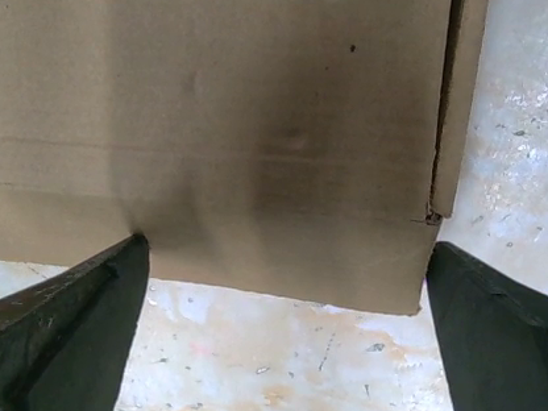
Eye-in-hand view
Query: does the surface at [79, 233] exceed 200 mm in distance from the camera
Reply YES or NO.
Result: NO
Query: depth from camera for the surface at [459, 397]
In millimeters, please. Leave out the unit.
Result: 122
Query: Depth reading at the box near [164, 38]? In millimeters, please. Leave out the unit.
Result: 128
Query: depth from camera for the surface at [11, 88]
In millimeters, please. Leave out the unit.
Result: 139
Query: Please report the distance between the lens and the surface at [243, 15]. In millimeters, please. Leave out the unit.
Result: 122
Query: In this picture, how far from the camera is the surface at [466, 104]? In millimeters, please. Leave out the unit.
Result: 125
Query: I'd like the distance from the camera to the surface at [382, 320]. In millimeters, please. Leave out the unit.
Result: 204
